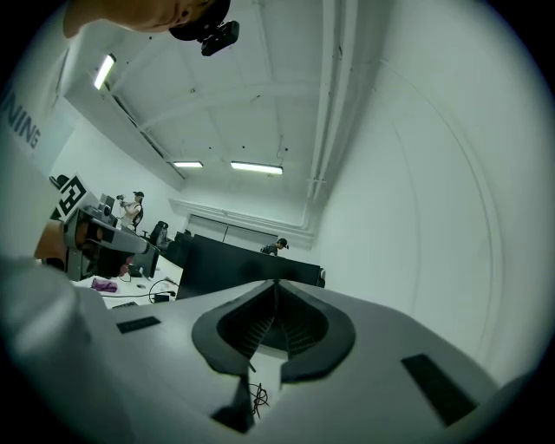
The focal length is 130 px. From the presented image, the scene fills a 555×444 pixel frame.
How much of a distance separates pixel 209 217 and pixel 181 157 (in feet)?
7.77

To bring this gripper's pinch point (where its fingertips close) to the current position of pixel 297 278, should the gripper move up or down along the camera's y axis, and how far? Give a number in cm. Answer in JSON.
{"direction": "down", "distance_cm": 18.0}

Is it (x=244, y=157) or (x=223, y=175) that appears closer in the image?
(x=244, y=157)

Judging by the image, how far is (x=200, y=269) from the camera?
542mm

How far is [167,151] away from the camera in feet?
11.44

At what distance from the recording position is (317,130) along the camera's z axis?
1.48 meters

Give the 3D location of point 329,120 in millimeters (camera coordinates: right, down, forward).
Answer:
(676, -1285, 1392)

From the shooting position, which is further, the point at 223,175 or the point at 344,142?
the point at 223,175

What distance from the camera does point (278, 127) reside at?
2.22 m

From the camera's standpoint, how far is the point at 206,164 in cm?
388.9

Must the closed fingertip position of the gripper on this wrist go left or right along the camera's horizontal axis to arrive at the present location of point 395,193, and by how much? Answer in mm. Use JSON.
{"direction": "right", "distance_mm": 656}

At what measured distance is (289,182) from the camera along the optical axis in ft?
12.20

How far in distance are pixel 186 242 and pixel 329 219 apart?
2.38 m

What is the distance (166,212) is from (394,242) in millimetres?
6158

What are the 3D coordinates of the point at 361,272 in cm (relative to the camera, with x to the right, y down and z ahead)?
(60.6, 38.5, 80.9)

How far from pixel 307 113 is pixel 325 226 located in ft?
7.12

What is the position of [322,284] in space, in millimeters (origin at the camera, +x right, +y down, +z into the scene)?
(654, 935, 1722)

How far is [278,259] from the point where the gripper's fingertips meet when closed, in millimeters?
426

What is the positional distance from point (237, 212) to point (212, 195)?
55.33 inches

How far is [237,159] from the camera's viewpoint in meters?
3.40

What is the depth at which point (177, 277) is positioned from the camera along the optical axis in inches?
39.34

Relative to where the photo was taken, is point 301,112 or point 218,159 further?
point 218,159

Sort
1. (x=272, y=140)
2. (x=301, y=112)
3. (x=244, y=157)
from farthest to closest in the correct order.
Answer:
(x=244, y=157) > (x=272, y=140) > (x=301, y=112)

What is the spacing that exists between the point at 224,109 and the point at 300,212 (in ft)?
9.80

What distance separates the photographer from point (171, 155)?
12.016 feet

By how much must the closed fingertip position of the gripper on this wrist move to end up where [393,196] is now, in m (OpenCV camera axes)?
(0.657, -0.181, 0.478)

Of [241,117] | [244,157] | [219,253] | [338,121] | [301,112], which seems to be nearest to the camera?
[219,253]
